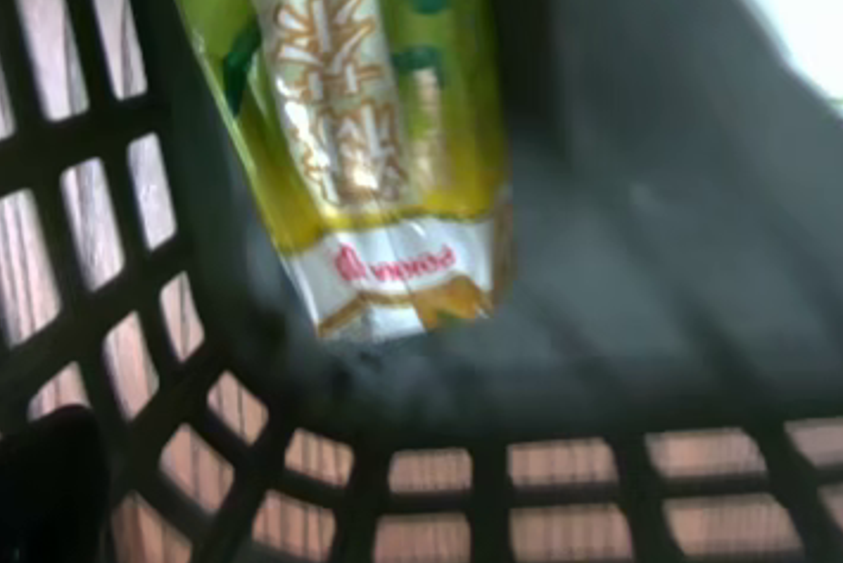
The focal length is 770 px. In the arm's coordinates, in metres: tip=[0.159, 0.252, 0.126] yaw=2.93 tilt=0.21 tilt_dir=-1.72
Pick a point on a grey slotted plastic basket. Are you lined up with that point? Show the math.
Grey slotted plastic basket: pixel (609, 447)
Going straight down, the gripper lands at: (479, 241)
Error right in the picture ≈ 0.034 m
Error up in the picture ≈ -0.059 m
Picture right, in the arm's axes = (cos(yaw), sin(yaw)) = (cos(2.93), sin(2.93)) = (-0.978, 0.210)
Picture up, in the arm's axes = (-sin(yaw), cos(yaw)) = (-0.210, -0.978)
Move = error right * picture right + error up * picture up = 0.034 * (-0.978, 0.210) + (-0.059) * (-0.210, -0.978) = (-0.021, 0.065) m
New position = tip + move = (0.159, 0.252) + (-0.021, 0.065) = (0.138, 0.317) m
Length of the move = sqrt((-0.021)^2 + 0.065^2) = 0.068 m
Lined up (within 0.02 m)? 0.068 >= 0.02, so no
